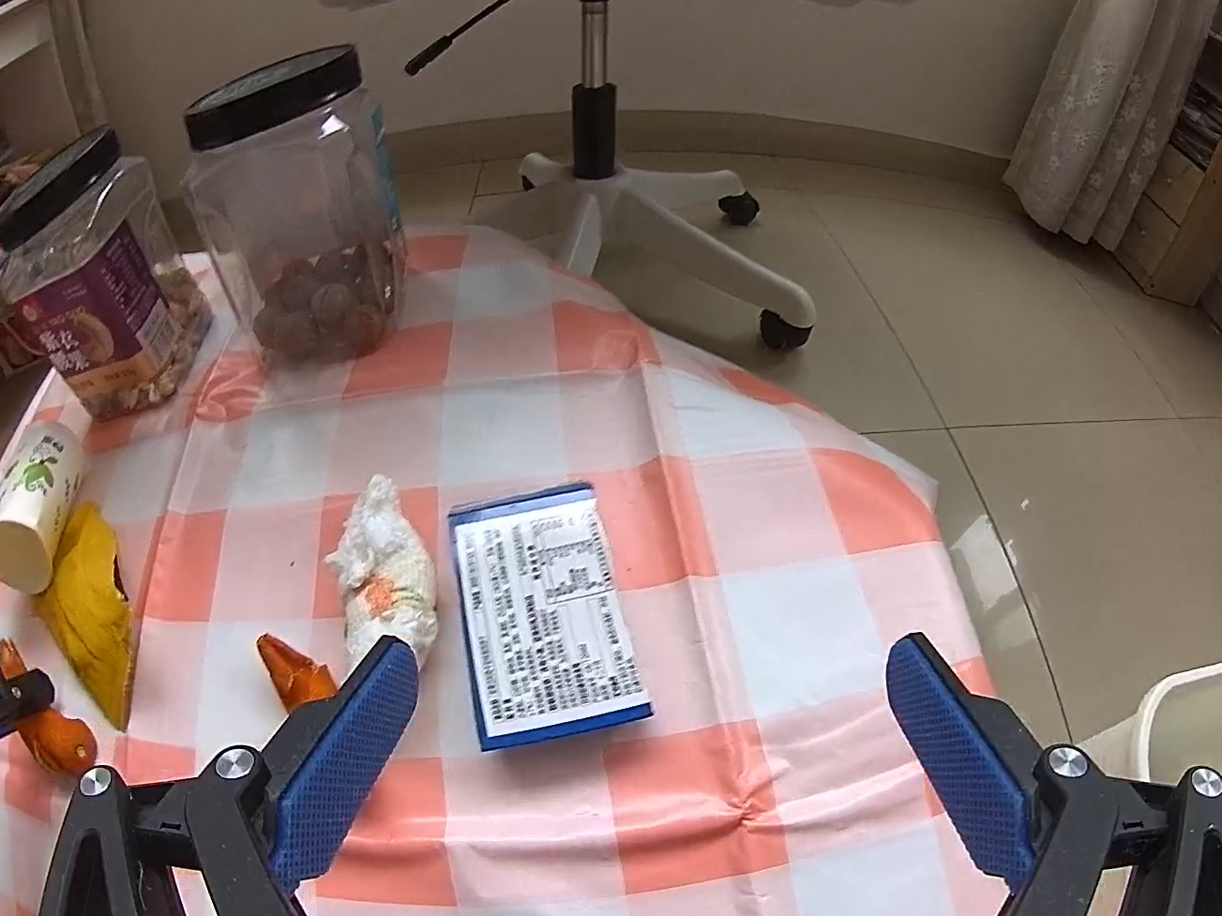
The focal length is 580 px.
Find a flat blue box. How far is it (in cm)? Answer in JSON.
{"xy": [553, 611], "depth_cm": 19.1}
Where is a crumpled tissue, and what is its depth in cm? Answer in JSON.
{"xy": [389, 574], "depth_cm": 18.6}
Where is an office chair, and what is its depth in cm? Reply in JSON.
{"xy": [600, 152], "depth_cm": 57.9}
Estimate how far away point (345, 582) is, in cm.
18.5
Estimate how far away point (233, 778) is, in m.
0.058
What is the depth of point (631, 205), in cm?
61.2
